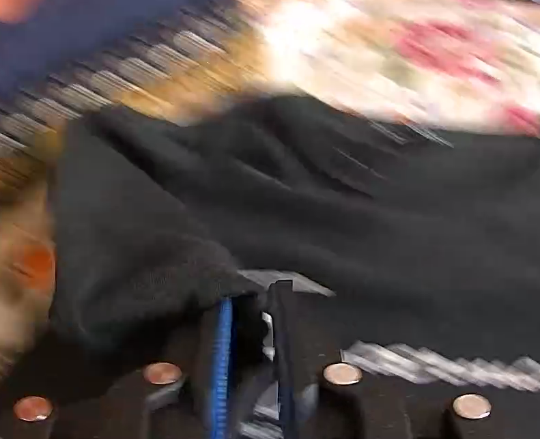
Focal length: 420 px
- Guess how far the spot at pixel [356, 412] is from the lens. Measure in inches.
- 2.7 inches
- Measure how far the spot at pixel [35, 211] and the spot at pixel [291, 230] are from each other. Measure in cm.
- 20.0 centimetres
